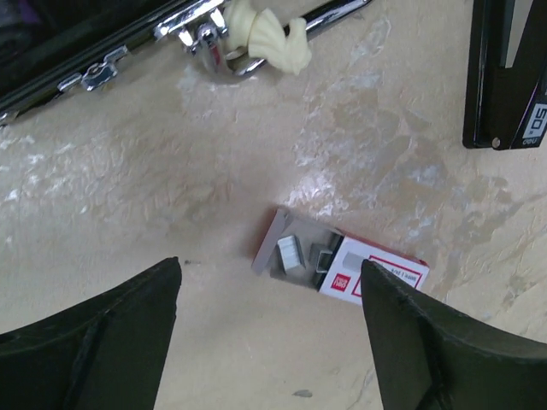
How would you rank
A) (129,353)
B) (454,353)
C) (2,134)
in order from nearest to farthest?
1. (454,353)
2. (129,353)
3. (2,134)

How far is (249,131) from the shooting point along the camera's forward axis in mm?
193

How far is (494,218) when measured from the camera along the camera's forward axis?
25.0 cm

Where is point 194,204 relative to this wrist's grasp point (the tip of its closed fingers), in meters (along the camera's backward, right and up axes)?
(-0.048, -0.040, 0.026)

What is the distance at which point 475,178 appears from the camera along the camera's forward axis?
0.237 m

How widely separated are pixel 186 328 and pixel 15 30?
0.160 m

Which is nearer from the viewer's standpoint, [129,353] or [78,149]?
[129,353]

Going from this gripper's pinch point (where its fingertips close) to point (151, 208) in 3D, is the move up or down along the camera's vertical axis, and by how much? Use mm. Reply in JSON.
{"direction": "up", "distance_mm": 24}

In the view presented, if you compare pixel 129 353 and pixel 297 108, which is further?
pixel 297 108

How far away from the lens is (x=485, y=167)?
237 mm

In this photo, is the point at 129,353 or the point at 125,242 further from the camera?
the point at 125,242

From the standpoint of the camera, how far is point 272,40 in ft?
0.540

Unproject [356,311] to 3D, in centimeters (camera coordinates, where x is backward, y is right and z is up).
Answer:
(-24.0, 5.5, -7.1)

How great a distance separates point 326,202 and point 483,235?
125 millimetres

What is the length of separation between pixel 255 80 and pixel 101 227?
10.7cm

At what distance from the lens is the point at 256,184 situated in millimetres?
202

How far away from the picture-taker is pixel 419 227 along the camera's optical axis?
0.774 ft

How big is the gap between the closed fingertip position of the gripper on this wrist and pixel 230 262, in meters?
0.065

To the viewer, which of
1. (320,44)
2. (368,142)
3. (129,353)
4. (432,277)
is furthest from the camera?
(432,277)

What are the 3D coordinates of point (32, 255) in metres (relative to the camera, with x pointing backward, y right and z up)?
(-0.183, -0.117, -0.025)

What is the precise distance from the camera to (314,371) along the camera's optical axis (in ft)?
0.801

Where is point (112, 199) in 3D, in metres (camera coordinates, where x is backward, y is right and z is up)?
(-0.185, -0.080, 0.003)

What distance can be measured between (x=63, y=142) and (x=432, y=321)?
0.171 m

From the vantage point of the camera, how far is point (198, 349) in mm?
218

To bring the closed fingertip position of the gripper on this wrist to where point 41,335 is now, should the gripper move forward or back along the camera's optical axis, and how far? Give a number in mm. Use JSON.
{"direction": "back", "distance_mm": 70}

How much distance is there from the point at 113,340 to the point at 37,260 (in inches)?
4.72

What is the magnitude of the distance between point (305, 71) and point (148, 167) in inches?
3.73
